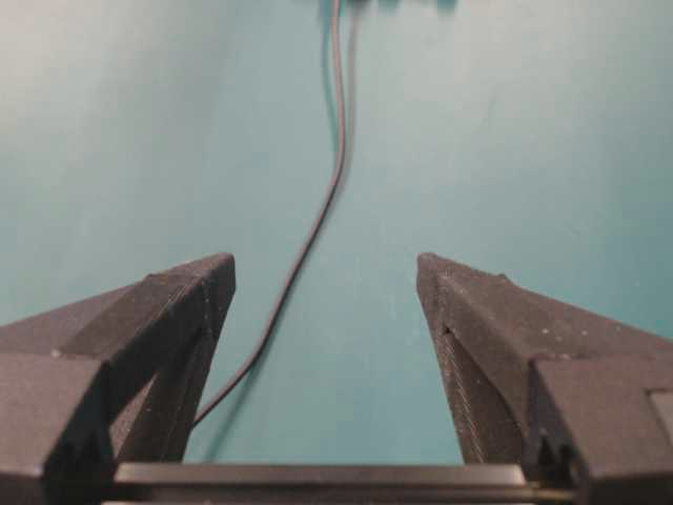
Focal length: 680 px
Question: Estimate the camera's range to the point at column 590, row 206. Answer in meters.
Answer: Approximately 0.361 meters

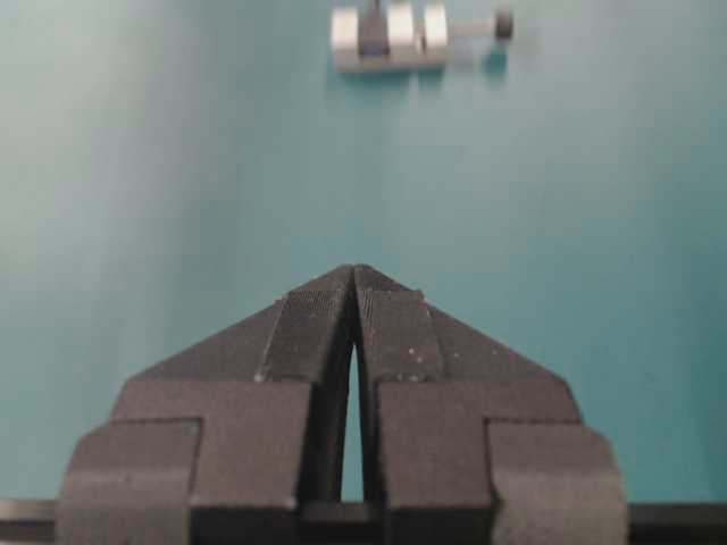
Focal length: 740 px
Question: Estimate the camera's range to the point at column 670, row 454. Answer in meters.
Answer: Approximately 0.311 meters

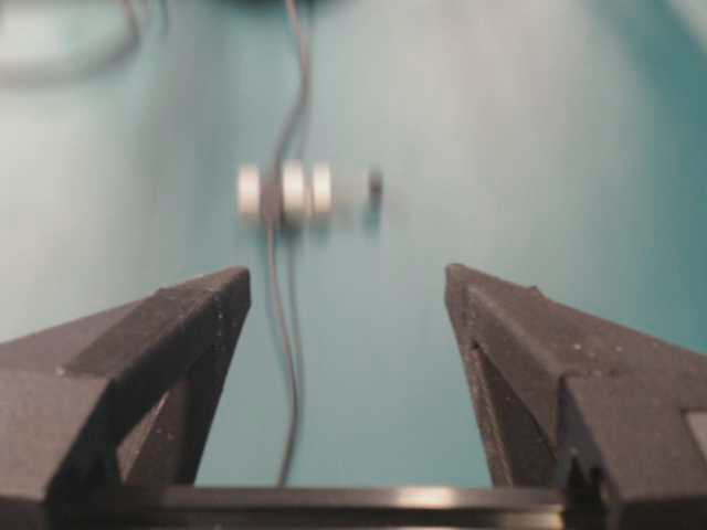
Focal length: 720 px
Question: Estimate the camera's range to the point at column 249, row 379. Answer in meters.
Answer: Approximately 0.423 meters

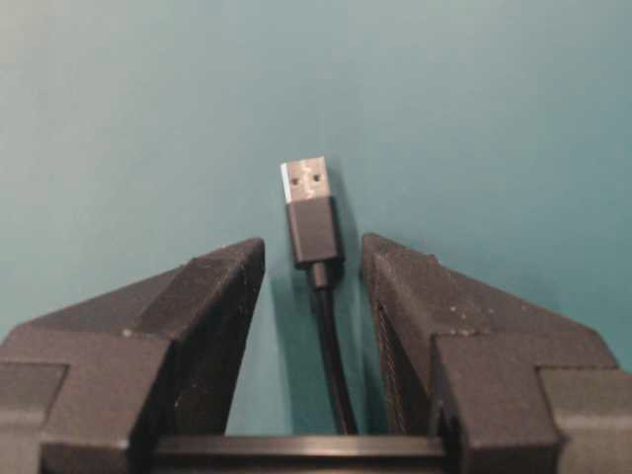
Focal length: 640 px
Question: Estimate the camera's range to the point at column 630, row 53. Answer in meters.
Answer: Approximately 0.167 meters

